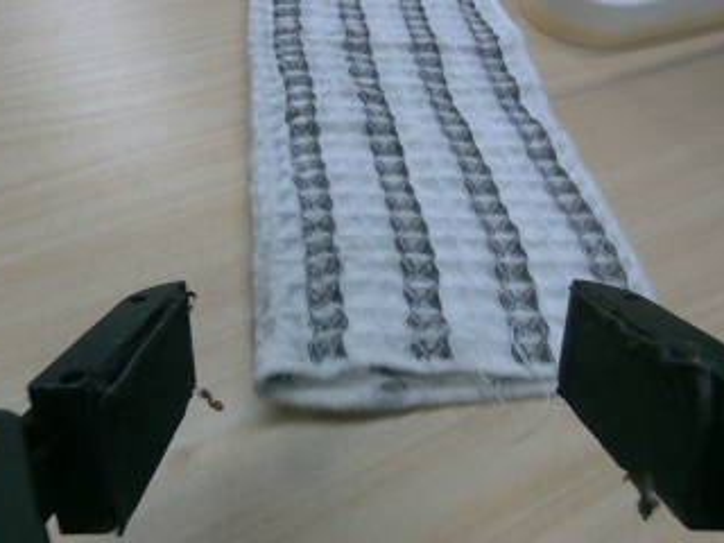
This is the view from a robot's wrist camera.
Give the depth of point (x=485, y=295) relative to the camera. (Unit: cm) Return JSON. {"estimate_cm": 17.4}
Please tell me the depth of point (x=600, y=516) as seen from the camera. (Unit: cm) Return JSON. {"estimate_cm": 13.9}
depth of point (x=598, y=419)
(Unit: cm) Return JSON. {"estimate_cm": 8.6}
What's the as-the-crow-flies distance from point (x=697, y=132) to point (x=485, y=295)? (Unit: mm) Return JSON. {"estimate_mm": 159}
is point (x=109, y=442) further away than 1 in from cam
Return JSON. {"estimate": true}
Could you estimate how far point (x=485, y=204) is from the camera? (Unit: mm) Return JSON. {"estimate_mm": 199}
